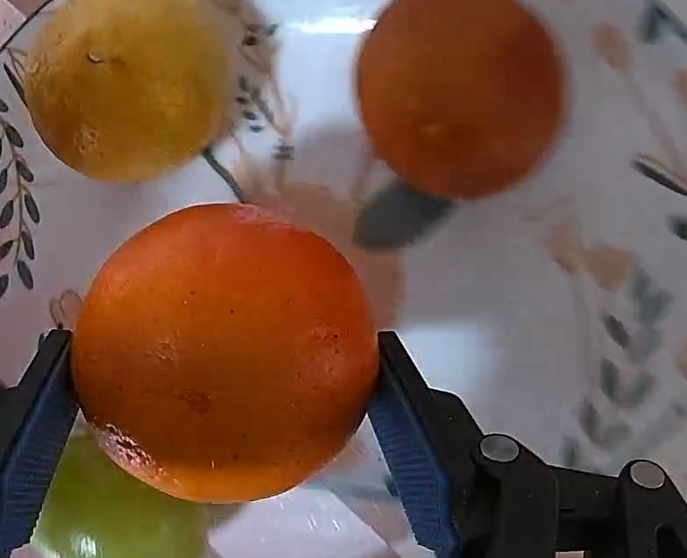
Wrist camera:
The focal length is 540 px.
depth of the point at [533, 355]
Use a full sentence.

The z-distance from the camera to the point at [533, 355] is 15.1 cm.

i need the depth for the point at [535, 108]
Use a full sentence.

From where the picture was taken, the point at [535, 108] is about 10.9 cm away.

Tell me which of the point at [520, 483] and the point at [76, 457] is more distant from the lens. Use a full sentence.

Measured from the camera, the farther of the point at [520, 483] and the point at [76, 457] is the point at [76, 457].

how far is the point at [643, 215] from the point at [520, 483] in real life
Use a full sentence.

The estimated distance from the point at [643, 215] to the point at [520, 483] is 10.5 cm.

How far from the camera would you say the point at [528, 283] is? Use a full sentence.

From where the picture was taken, the point at [528, 283] is about 15.2 cm away.

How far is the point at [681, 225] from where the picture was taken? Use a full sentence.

The camera sees the point at [681, 225] at a depth of 13.6 cm.

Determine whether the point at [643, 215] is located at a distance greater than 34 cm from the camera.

no

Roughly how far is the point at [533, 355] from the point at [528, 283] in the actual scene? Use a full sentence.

The actual distance between the point at [533, 355] and the point at [528, 283] is close to 2.1 cm.

